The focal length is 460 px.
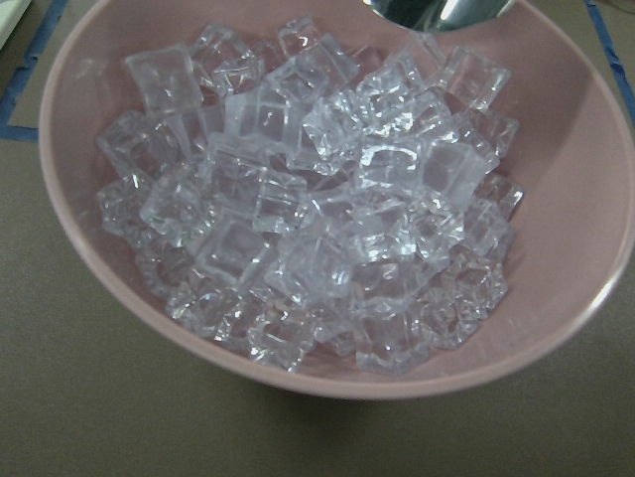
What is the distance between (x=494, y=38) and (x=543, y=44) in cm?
2.4

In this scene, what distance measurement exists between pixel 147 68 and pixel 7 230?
112mm

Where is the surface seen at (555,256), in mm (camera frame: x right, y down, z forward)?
(92, 6, 180)

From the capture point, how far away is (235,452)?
0.191 metres

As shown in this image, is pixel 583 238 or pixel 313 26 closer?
pixel 583 238

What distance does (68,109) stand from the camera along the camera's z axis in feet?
0.502

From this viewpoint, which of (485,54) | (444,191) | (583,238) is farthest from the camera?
(485,54)

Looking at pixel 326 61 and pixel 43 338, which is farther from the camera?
pixel 326 61

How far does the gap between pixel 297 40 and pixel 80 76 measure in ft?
0.356

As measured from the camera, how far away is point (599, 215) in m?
0.171

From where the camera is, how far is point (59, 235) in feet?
0.747

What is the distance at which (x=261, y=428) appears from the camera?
0.197 m

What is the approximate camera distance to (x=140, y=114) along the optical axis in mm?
183

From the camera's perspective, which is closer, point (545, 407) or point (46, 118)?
point (46, 118)

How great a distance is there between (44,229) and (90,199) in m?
0.100

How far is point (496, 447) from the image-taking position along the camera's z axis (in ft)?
0.671

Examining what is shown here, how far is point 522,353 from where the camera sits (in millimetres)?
129

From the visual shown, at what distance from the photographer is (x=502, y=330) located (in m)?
0.166

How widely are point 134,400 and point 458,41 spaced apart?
0.224 metres

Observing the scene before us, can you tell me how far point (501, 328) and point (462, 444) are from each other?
68 millimetres

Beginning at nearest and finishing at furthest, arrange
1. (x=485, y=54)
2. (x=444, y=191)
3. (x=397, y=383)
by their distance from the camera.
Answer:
(x=397, y=383) → (x=444, y=191) → (x=485, y=54)

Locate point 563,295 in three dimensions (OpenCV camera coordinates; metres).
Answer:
(0.086, 0.019, 0.161)

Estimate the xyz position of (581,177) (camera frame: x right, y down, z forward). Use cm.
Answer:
(10.7, -2.6, 18.6)
